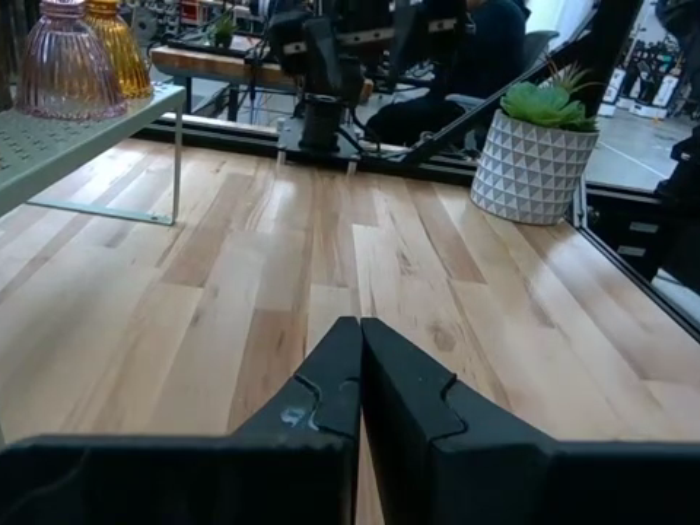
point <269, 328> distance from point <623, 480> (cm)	34.6
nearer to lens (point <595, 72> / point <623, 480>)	point <623, 480>
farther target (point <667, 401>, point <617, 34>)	point <617, 34>
